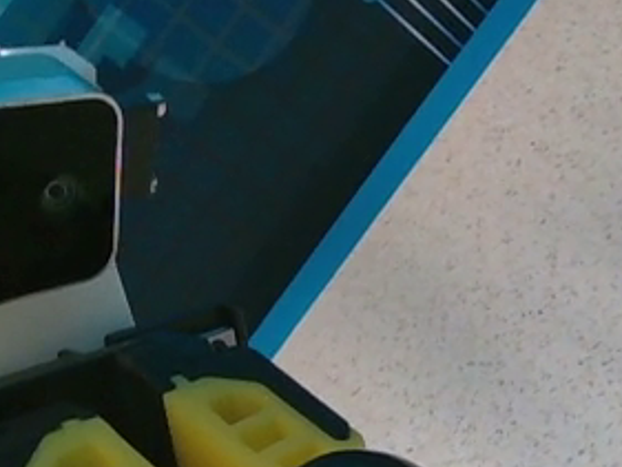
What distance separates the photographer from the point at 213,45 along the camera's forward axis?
2.334ft

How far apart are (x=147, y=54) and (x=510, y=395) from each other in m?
0.397

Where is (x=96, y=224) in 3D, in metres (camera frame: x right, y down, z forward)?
(-0.043, -0.001, 0.185)

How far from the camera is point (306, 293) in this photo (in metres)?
0.747

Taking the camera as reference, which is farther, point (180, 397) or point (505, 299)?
point (505, 299)

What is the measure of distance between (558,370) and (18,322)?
326 millimetres

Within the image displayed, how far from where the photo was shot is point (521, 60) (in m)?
0.662

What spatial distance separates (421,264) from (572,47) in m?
0.190

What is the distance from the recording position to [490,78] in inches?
26.94

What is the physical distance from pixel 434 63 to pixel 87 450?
0.650 meters

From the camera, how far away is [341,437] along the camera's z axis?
6.77 inches

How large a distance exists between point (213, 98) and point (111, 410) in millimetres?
548

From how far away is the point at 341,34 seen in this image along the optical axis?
737 millimetres

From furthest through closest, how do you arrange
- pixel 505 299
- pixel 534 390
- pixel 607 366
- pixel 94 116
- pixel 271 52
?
pixel 271 52 → pixel 505 299 → pixel 534 390 → pixel 607 366 → pixel 94 116

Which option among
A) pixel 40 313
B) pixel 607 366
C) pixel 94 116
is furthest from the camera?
pixel 607 366

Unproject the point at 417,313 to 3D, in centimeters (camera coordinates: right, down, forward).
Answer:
(7.3, 5.4, 58.5)

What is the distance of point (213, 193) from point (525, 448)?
15.28 inches

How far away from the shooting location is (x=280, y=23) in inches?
28.39

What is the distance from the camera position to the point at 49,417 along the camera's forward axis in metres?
0.174

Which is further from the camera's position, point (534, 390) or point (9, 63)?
point (534, 390)

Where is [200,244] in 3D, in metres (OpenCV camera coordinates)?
(-0.091, 0.011, 0.754)

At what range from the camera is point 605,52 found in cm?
57.9

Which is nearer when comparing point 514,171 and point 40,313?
point 40,313
